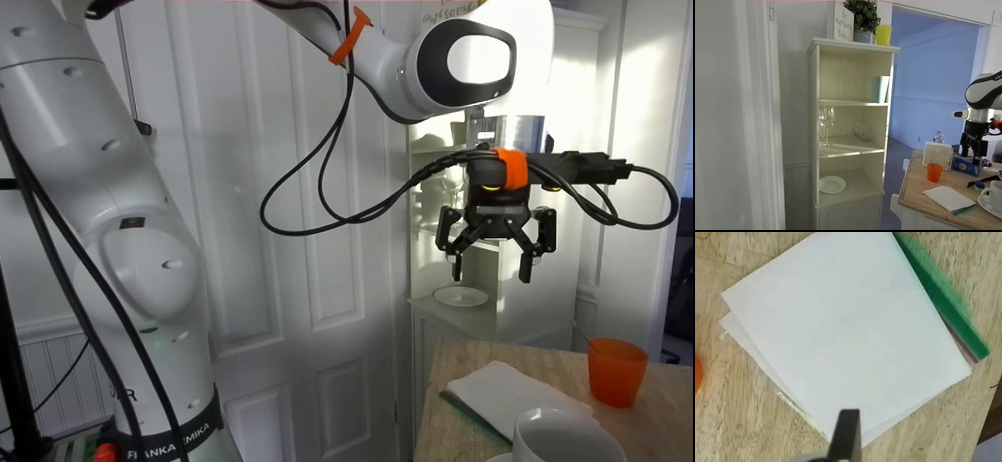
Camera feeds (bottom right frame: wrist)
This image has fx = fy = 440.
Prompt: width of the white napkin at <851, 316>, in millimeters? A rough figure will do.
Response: roughly 152 mm

